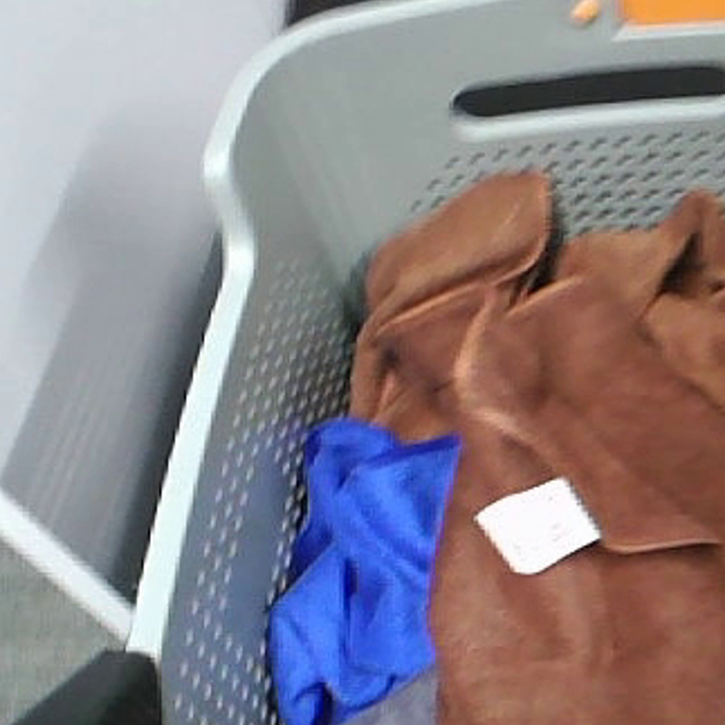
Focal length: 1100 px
- the small white tag at (535, 524) width, estimated (cm): 3.3
- d(the blue cloth at (360, 553), the towel at (604, 665)) (cm): 11.0
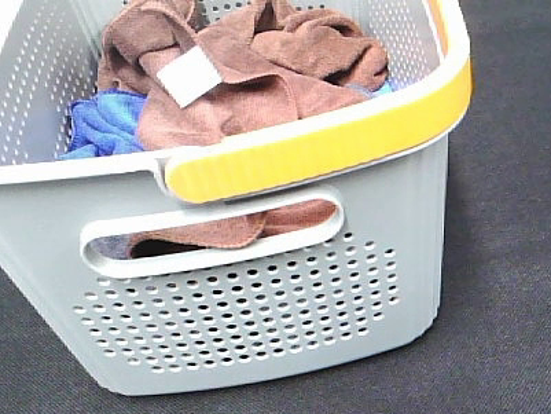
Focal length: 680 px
- d(the grey perforated basket at (252, 310), the blue cloth at (94, 123)) (cm): 22.0
